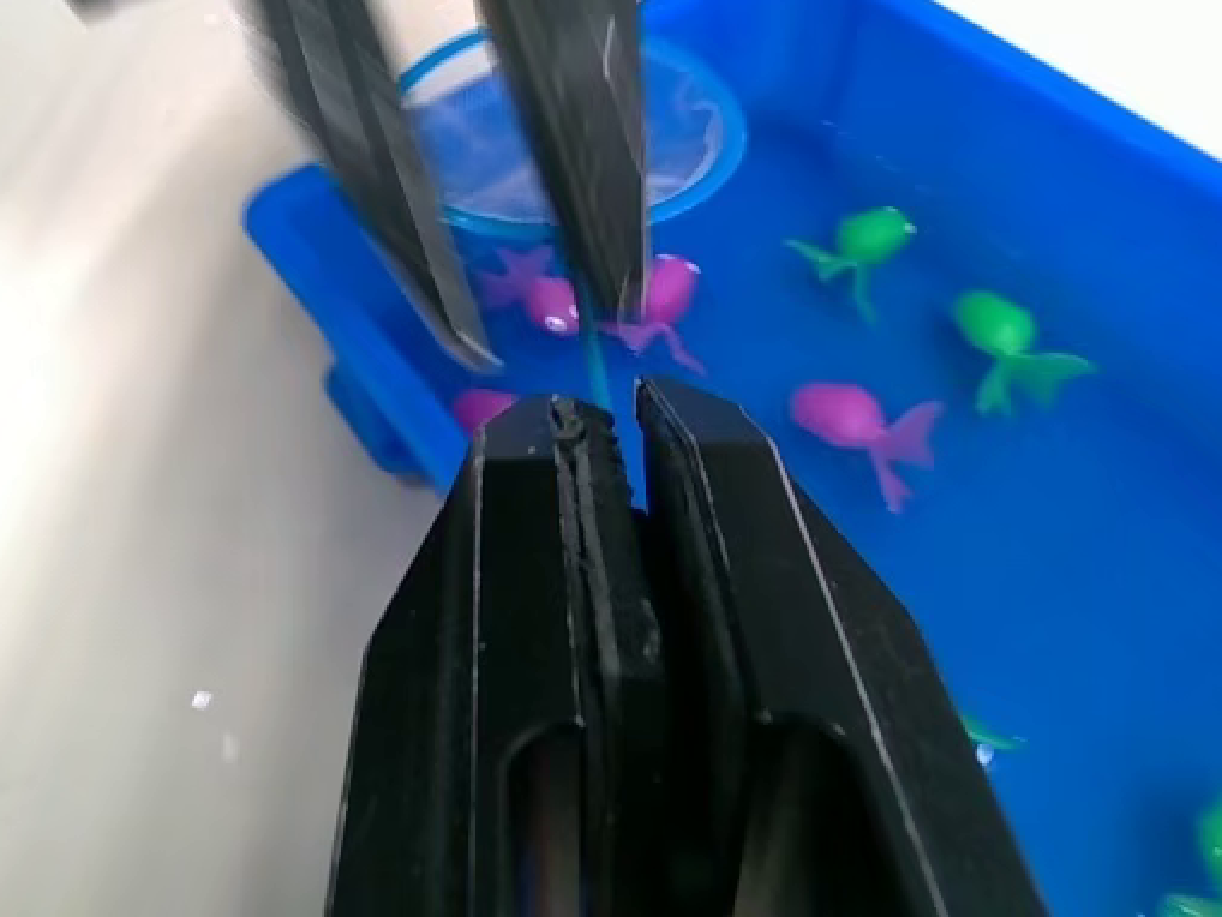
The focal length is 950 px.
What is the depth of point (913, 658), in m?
0.06
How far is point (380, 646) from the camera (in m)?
0.06
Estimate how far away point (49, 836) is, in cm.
22.0
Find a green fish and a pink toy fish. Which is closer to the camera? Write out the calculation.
Green fish: pixel (867, 238), depth ≈ 26.8 cm
Pink toy fish: pixel (841, 414), depth ≈ 23.5 cm
Comparison: 23.5 < 26.8
Closer to the camera: pink toy fish
